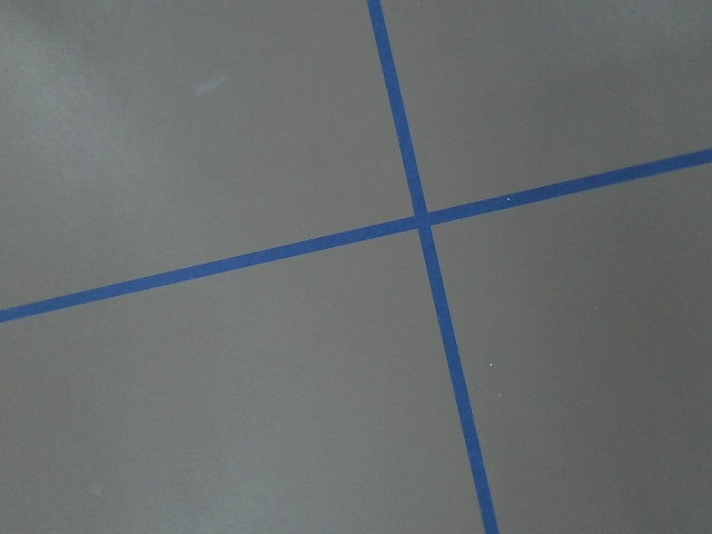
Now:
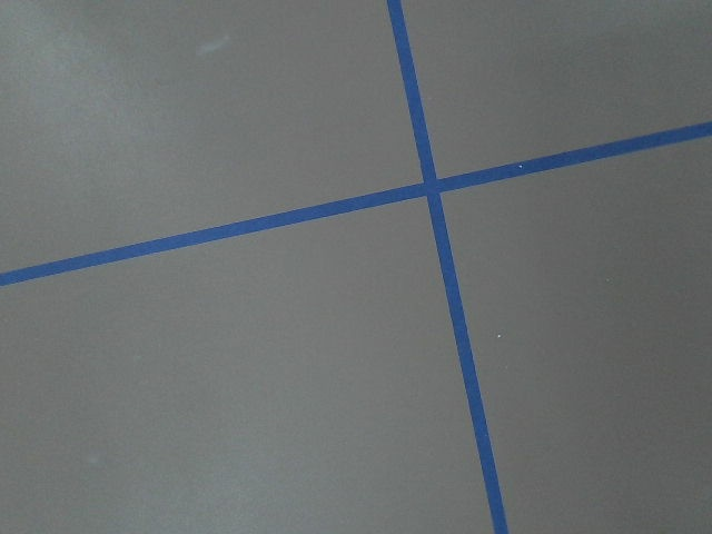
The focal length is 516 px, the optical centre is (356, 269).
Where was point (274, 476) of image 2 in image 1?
[273, 505]
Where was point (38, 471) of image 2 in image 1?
[42, 503]
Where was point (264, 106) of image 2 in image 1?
[259, 144]
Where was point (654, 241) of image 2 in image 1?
[640, 270]
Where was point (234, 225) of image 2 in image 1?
[231, 259]
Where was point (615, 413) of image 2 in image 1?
[606, 438]
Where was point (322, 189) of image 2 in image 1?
[316, 224]
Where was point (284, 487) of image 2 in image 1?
[283, 516]
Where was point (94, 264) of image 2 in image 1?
[95, 299]
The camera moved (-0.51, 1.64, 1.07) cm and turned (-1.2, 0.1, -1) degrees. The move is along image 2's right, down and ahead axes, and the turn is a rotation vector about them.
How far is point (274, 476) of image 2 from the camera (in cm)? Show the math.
In image 1: (273, 505)
Lens distortion: small
Corrected for the turn = (273, 505) rotated by (1.2, -0.1, 1) degrees = (269, 491)
Disparity in y = 491 - 476 = 15 px
Pixels from centre = 491 - 269 = 222 px
Depth = (focal length * move down - pixels from centre * move ahead) / disparity = (516 * 1.64 - 222 * 1.07) / 15 = (846.24 - 237.54) / 15 = 608.7 / 15 = 40.6 cm
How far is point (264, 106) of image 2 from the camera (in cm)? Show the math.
In image 1: (259, 144)
Lens distortion: small
Corrected for the turn = (259, 144) rotated by (1.2, -0.1, 1) degrees = (260, 131)
Disparity in y = 131 - 106 = 25 px
Pixels from centre = 131 - 269 = -138 px
Depth = (focal length * move down - pixels from centre * move ahead) / disparity = (516 * 1.64 - (-138) * 1.07) / 25 = (846.24 - (-147.66)) / 25 = 993.9 / 25 = 39.8 cm
